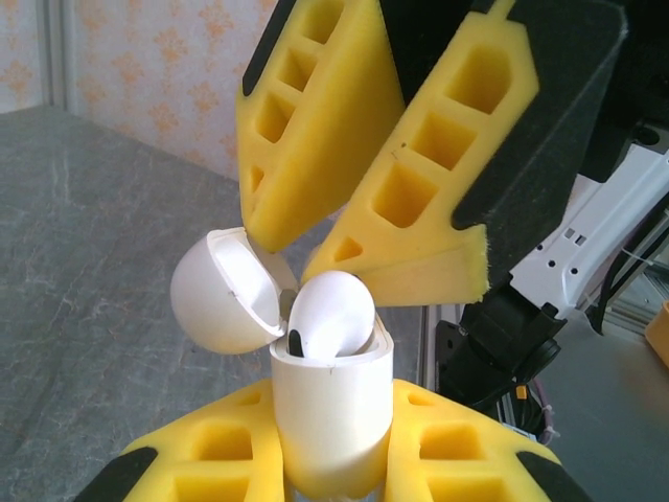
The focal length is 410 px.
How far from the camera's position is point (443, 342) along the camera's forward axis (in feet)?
1.681

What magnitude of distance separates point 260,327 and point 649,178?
0.374 metres

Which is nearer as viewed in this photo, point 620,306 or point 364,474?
point 364,474

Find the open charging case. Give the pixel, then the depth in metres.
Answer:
(332, 408), 0.062 metres

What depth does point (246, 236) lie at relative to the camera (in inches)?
3.50

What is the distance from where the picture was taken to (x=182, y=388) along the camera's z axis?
359mm

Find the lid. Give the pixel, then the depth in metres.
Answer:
[225,298], 0.061 metres

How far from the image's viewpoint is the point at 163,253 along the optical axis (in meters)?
0.493

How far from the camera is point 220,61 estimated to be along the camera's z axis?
66.2cm

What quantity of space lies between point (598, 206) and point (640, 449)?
337 millimetres

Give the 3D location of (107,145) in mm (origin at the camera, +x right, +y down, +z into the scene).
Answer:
(-357, -170, 656)

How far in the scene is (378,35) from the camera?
9.1 centimetres

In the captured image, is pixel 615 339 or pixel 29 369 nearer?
pixel 29 369

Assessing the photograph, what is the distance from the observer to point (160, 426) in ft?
1.071

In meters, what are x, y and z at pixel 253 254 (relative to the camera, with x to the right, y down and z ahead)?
(-0.015, 0.001, 0.083)

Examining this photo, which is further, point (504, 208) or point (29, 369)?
point (29, 369)

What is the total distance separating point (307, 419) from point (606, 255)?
368 millimetres

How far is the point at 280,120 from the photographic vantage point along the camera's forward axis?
0.102 metres

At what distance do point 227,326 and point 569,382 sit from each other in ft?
1.986
